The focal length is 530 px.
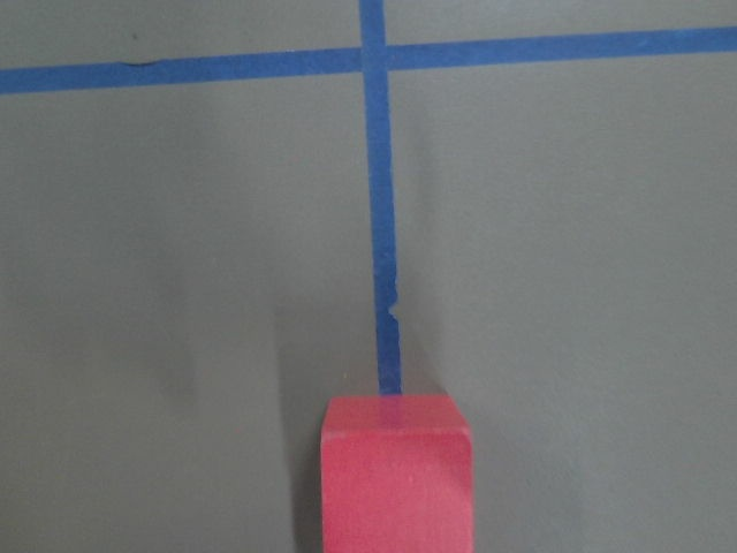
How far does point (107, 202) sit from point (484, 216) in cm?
15.7

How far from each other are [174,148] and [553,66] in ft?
0.521

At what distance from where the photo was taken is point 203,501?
22.9cm

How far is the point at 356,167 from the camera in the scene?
8.68 inches

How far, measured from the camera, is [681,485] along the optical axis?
22.6 centimetres

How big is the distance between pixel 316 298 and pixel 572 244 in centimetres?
10.9

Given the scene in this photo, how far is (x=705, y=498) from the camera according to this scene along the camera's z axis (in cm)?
22.6

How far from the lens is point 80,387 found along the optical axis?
0.227m

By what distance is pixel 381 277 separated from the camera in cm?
22.3

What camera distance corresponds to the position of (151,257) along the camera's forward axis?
223 mm

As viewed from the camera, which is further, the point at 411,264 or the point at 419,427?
the point at 411,264

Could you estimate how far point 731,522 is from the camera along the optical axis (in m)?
0.226

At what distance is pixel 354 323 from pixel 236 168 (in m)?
0.080

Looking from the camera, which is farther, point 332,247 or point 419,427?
point 332,247

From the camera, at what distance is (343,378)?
0.739 ft

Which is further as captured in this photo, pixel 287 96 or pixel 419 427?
pixel 287 96

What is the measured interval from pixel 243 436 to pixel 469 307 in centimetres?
11.0

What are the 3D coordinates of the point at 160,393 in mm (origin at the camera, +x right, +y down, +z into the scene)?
(-88, 49, 226)

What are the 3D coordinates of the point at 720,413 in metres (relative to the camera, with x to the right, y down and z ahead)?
(0.148, 0.057, 0.224)

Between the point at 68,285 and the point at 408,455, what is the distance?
157 mm

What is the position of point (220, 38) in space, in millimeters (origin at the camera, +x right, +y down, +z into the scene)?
(-60, -98, 218)
